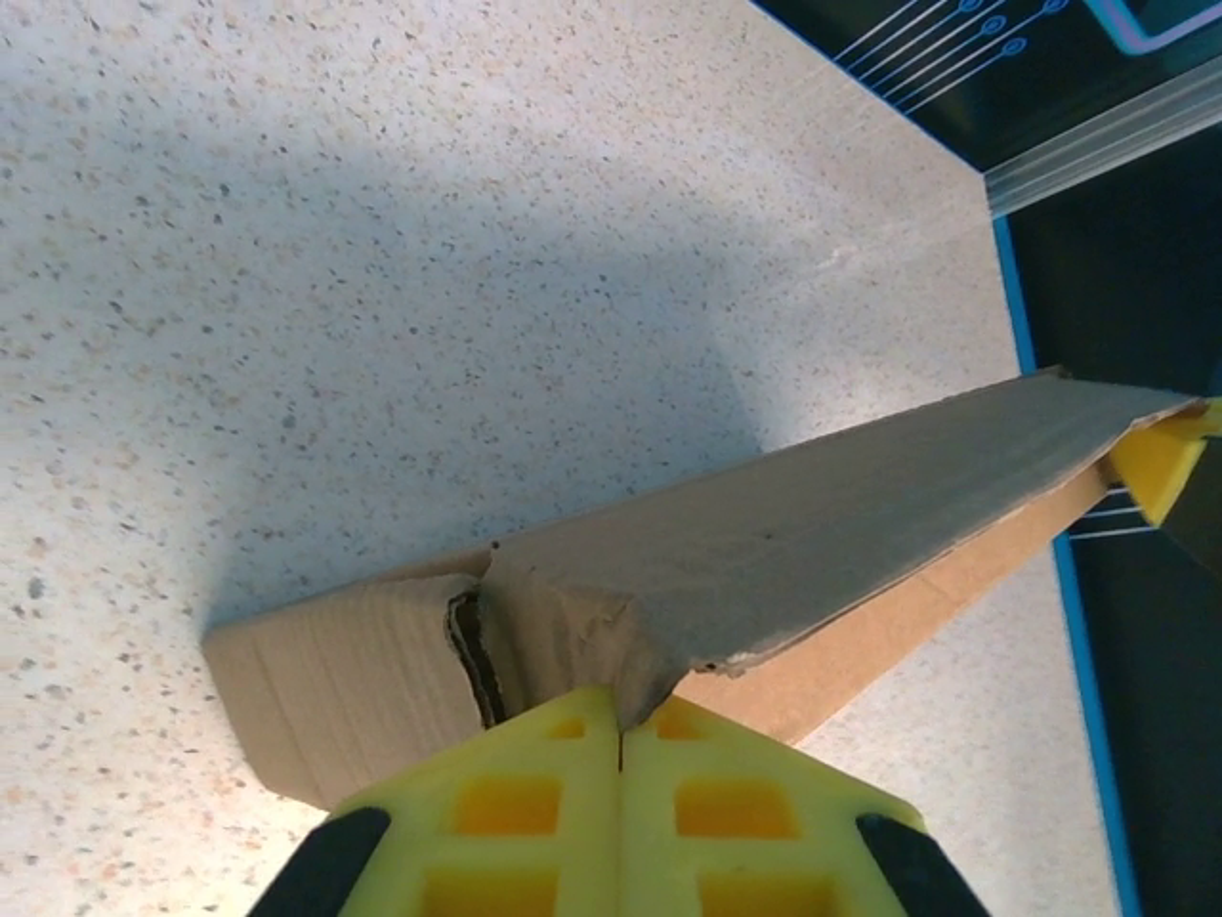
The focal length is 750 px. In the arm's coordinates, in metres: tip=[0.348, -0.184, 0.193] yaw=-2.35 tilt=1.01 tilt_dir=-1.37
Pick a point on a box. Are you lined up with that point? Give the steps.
Box: pixel (820, 528)
Where the gripper would land if lowered straight down: (398, 716)
Gap right in the image ≈ 0.046 m
Gap up in the image ≈ 0.033 m
Image right, in the arm's axes = (cos(yaw), sin(yaw)) = (cos(-2.35), sin(-2.35)) = (-0.703, -0.711)
Image up, in the arm's axes = (-sin(yaw), cos(yaw)) = (0.711, -0.703)
Move = gap right * image right + gap up * image up = 0.046 * (-0.703, -0.711) + 0.033 * (0.711, -0.703) = (-0.009, -0.056) m
New position = tip + move = (0.348, -0.184) + (-0.009, -0.056) = (0.339, -0.240) m
Distance to move = sqrt((-0.009)^2 + (-0.056)^2) = 0.057 m
Lined up (within 0.02 m)? 0.057 >= 0.02, so no
